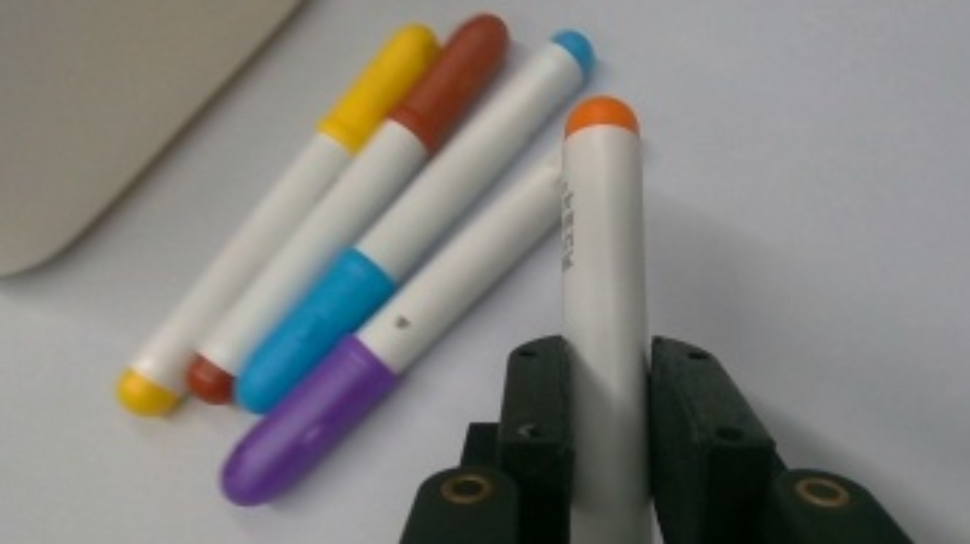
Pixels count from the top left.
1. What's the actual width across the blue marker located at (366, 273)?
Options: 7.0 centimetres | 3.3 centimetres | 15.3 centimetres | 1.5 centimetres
1.5 centimetres
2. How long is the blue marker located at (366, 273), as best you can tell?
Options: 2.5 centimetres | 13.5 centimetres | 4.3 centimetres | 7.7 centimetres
13.5 centimetres
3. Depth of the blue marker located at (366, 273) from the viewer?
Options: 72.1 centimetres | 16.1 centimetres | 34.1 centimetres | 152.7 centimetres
16.1 centimetres
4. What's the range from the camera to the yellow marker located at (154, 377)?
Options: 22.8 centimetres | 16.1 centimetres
16.1 centimetres
